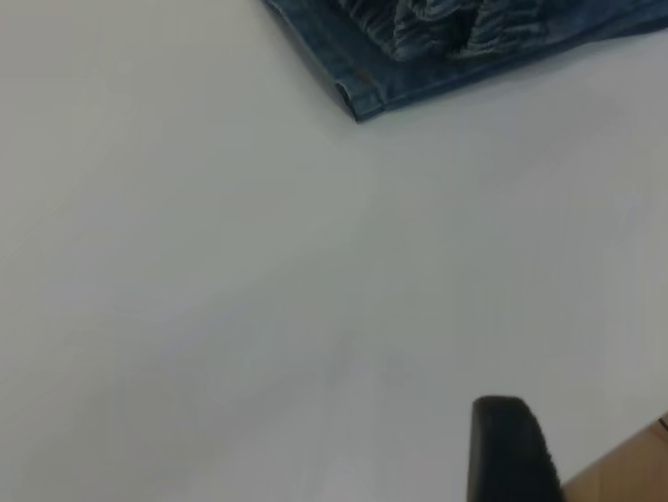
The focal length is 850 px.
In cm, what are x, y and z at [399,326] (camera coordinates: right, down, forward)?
(3.4, 3.9, 43.9)

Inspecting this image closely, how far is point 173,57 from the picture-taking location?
1.665 feet

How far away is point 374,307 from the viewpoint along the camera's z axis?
1.455 ft

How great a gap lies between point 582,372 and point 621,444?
39mm

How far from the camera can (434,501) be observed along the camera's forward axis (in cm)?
40.3

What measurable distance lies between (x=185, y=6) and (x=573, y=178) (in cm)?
25.3

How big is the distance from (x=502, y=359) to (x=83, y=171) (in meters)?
0.248

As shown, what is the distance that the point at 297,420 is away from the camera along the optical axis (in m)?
0.417

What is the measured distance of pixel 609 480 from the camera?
0.418 m

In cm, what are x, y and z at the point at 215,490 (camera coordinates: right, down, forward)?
(-5.6, 11.4, 40.2)

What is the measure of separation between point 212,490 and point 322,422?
0.061 metres

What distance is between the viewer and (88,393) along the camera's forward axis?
0.420m

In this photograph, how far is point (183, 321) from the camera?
1.436 ft

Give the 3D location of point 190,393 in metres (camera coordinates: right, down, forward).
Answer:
(-0.071, 0.071, 0.422)

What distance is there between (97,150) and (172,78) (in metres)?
0.062

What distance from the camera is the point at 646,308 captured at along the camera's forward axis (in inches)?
17.63

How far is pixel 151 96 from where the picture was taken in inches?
19.51

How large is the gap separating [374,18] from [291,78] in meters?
0.060
